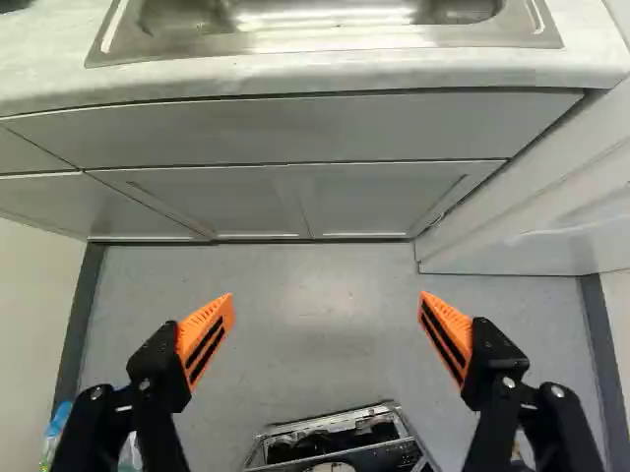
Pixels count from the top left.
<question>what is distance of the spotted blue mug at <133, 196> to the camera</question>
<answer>Spotted blue mug not visible.</answer>
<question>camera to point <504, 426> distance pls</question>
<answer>3.5 inches.</answer>
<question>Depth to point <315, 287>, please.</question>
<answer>41.0 inches.</answer>
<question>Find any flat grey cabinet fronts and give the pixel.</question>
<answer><295, 197></answer>
